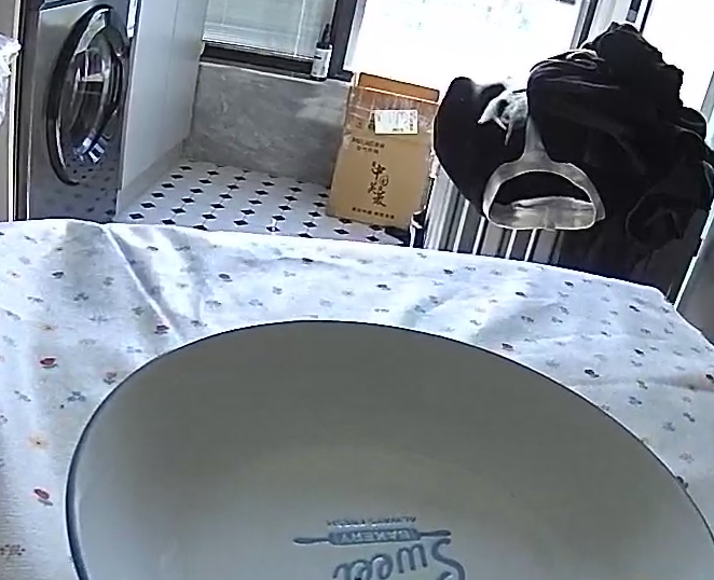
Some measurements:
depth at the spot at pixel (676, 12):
193.1 cm
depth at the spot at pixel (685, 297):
136.2 cm
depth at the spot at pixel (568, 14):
268.1 cm
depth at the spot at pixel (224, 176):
279.4 cm
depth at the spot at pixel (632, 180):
116.0 cm
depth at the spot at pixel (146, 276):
41.0 cm
